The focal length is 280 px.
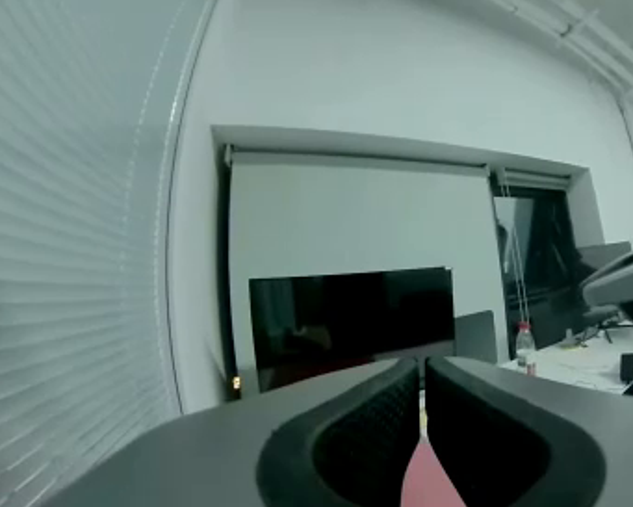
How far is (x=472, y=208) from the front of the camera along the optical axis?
122.7 cm

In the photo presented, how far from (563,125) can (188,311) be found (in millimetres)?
2218

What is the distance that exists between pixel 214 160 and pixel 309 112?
16.50 inches

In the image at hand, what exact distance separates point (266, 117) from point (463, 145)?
0.873 meters

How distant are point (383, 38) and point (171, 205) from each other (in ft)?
4.009

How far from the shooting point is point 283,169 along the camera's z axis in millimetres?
1175

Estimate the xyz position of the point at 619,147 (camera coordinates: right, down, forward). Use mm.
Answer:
(2436, -869, 1297)

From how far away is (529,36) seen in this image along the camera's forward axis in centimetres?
132.2

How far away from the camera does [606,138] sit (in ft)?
4.203

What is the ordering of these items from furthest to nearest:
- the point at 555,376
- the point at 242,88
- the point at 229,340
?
the point at 229,340, the point at 242,88, the point at 555,376

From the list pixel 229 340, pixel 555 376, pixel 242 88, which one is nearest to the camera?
pixel 555 376

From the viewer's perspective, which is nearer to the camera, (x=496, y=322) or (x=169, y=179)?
(x=169, y=179)

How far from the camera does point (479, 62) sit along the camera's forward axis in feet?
3.939

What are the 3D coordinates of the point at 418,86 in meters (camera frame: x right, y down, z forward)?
(0.438, -0.803, 1.128)

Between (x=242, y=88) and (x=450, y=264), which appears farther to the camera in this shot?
(x=450, y=264)

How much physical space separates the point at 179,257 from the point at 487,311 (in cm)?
106.7

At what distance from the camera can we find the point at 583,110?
4.201ft

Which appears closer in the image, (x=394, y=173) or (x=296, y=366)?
(x=296, y=366)

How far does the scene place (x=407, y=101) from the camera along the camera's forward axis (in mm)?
1108

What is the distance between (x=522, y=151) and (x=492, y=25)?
1054mm

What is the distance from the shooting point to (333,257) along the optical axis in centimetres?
115.6

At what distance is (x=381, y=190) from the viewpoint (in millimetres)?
1199

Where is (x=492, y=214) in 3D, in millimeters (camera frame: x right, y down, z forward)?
(897, -194, 1235)
